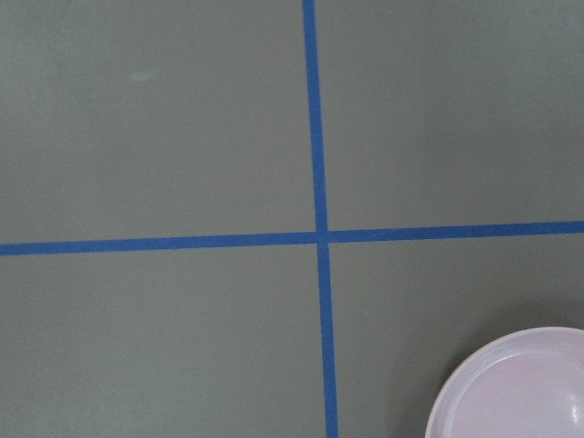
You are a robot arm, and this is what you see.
Are the camera and point 391,412 separated by more than 60 centimeters? Answer yes or no.
no
Find the distance between point 3,150 and the camera. (Unit: centimetres) Just the number.
35.0
How far off is point 531,307 from point 300,127, in centimetres? Just the number.
24.0
Tell me how far into the scene point 172,285 sits, measured from the camera. (Unit: centimetres) Just the number.
35.1
Has point 300,127 got more than 23 centimeters of space between it and the camera? Answer yes or no.
yes
Compute the depth of point 572,419 in camera coordinates. (Unit: centimetres) Just the number.
34.1
Please report the distance between the lens and point 347,285. (Unit: centimetres) Just the number.
34.9
